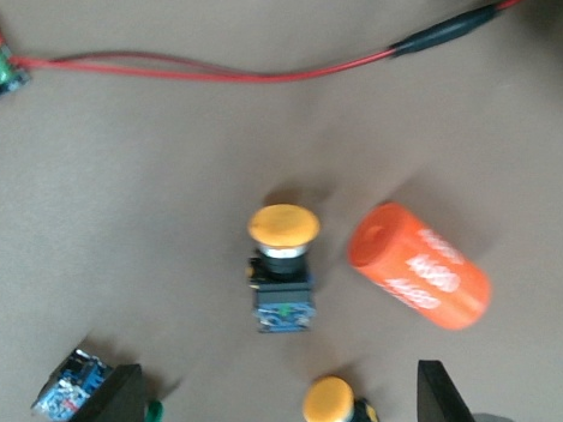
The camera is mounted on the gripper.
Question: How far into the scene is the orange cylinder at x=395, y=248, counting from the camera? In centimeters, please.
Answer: approx. 25.4 centimeters

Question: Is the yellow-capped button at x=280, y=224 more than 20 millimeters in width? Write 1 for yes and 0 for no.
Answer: 1

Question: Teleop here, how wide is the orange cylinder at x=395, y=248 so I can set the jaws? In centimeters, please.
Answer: approx. 4.3 centimeters

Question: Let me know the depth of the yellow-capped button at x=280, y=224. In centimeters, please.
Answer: approx. 26.2 centimeters

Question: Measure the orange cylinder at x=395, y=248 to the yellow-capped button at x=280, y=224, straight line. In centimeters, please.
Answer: approx. 6.5 centimeters

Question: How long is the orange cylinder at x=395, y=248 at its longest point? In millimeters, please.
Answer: approx. 91 millimeters

